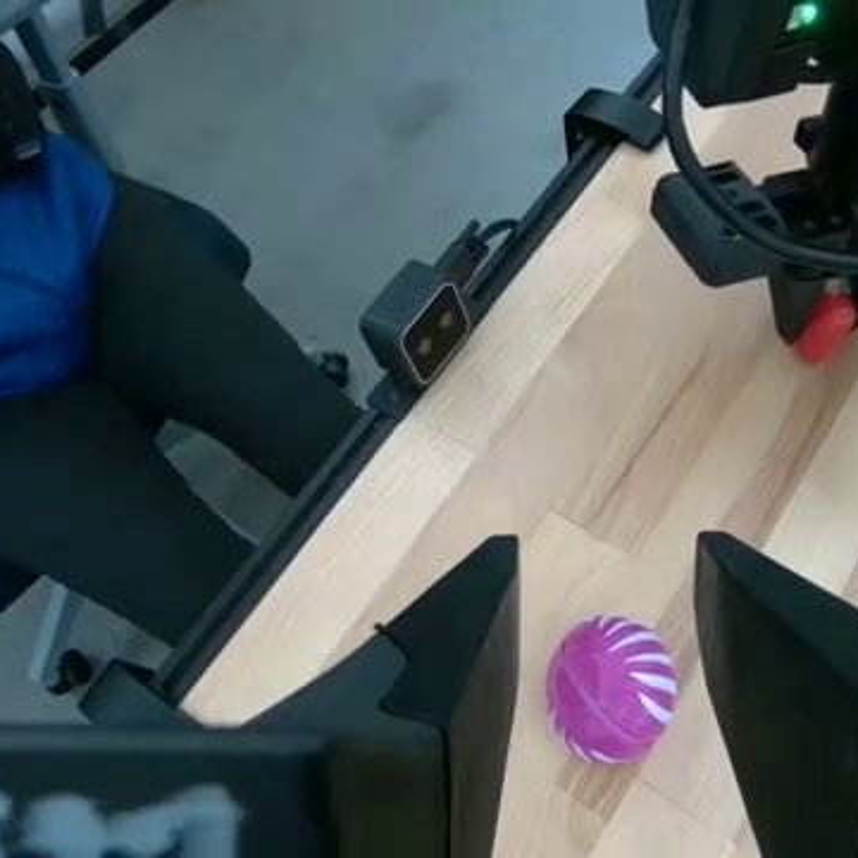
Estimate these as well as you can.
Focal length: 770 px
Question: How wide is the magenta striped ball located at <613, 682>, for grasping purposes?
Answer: 49 millimeters

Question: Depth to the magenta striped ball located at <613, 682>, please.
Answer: 289 millimeters

